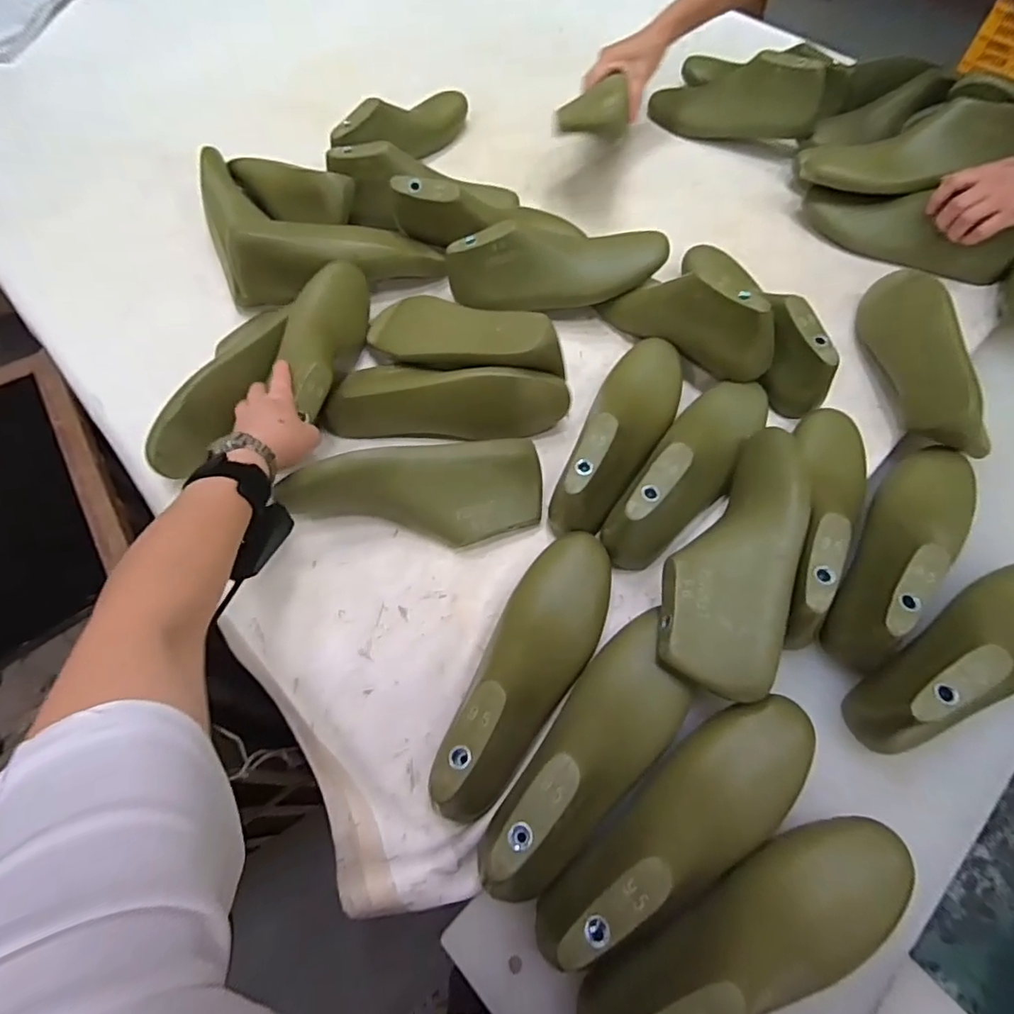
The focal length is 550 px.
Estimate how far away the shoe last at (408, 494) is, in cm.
54.7
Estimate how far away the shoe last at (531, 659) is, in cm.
46.1
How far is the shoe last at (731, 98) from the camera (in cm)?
84.5
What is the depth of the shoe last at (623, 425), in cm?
57.4
